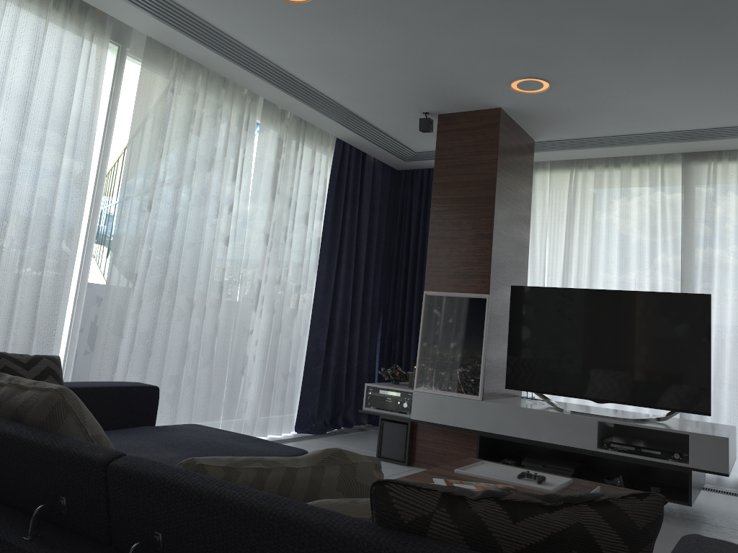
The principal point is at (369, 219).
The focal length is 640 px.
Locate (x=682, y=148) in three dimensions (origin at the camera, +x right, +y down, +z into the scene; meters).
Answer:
(2.51, -0.57, 5.08)

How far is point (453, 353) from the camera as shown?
14.3ft

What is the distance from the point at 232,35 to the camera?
3.83m

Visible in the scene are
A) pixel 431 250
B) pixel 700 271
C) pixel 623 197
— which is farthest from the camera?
pixel 623 197

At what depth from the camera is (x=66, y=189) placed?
358 centimetres

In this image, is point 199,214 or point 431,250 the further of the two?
point 431,250

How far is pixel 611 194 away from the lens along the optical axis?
5.52 meters

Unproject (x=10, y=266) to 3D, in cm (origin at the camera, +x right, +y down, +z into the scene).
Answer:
(-188, 25, 334)

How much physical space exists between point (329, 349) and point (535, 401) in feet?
6.16

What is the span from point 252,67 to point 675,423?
3.52 meters

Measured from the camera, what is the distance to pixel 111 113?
3929 millimetres

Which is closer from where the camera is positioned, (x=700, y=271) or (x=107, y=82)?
(x=107, y=82)

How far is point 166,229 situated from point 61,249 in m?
0.70

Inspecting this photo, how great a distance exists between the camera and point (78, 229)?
144 inches

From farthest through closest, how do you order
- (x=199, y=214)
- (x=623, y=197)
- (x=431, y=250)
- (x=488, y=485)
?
(x=623, y=197), (x=431, y=250), (x=199, y=214), (x=488, y=485)

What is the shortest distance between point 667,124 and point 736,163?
920 millimetres

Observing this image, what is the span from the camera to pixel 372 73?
4200 millimetres

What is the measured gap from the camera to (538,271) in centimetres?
574

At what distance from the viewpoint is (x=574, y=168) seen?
5.75 meters

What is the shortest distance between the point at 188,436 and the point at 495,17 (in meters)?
2.57

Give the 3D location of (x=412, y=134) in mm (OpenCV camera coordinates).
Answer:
(368, -722, 5377)

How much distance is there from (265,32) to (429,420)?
2.74 metres

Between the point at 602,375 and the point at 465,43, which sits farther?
the point at 602,375
